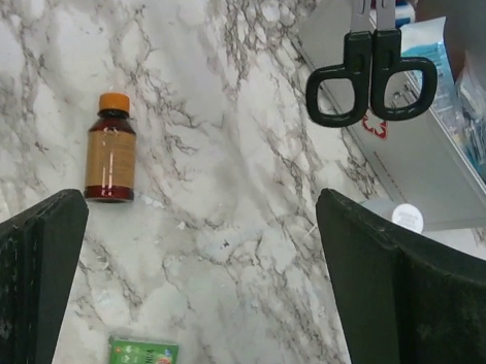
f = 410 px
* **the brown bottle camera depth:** 355 mm
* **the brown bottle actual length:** 100 mm
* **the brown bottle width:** 40 mm
